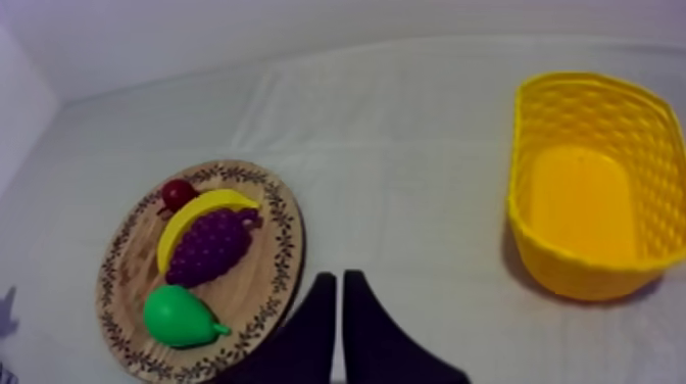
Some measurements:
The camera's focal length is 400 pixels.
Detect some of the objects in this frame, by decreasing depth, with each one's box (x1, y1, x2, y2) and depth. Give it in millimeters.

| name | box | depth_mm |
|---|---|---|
| red toy cherry | [160, 179, 199, 212] | 457 |
| yellow toy banana | [157, 189, 259, 275] | 444 |
| purple toy grapes | [165, 208, 260, 288] | 395 |
| round wooden plate | [96, 160, 304, 383] | 386 |
| yellow plastic basket | [507, 73, 686, 300] | 373 |
| green toy pear | [144, 285, 231, 348] | 342 |

